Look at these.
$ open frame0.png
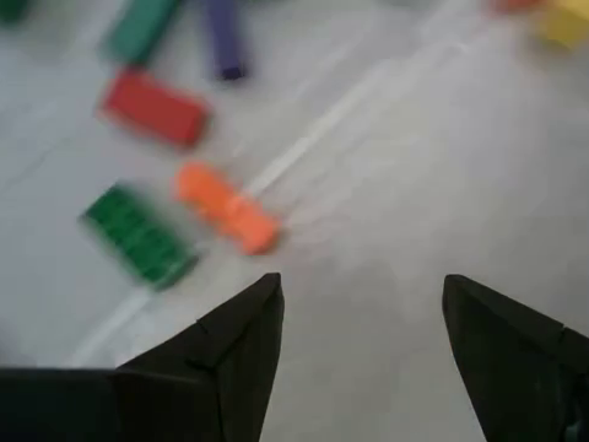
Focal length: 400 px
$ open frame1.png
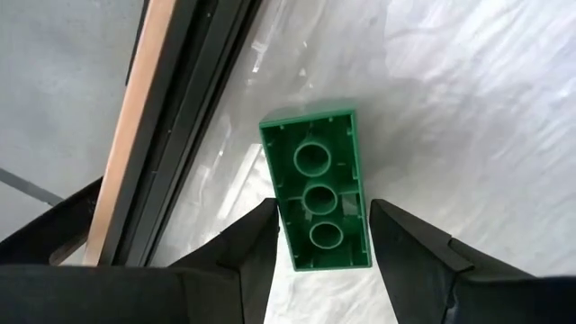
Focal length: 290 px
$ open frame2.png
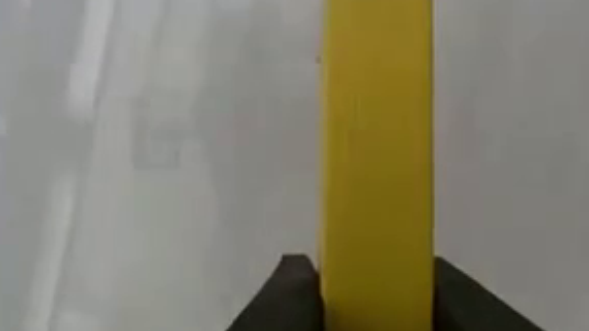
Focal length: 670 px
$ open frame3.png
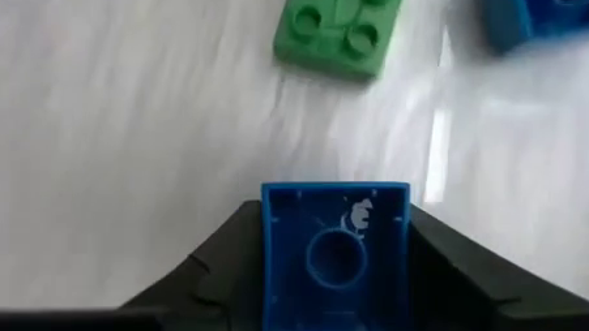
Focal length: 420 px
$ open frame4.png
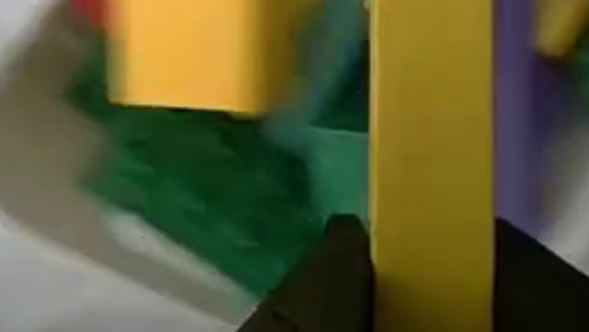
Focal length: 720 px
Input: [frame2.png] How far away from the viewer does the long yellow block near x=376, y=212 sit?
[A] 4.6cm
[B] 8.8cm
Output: [B]
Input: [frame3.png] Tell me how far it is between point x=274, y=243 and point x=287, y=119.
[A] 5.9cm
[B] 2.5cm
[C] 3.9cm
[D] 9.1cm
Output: [A]
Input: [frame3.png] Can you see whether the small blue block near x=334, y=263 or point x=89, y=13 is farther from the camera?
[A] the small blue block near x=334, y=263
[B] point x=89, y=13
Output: [B]
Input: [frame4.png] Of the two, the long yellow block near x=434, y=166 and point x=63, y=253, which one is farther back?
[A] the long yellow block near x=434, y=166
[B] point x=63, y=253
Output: [B]
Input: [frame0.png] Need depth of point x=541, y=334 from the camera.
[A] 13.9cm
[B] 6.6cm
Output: [B]
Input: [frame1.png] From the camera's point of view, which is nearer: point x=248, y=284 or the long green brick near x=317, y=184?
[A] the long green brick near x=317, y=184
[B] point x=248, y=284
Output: [B]
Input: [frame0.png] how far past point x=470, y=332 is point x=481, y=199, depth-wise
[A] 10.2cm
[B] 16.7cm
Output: [B]
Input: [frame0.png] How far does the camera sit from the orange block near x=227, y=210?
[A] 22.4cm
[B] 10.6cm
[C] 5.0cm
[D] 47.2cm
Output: [A]
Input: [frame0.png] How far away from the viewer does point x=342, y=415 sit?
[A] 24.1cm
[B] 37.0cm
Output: [A]
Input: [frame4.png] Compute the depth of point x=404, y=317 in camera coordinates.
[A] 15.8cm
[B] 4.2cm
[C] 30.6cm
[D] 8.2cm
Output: [D]
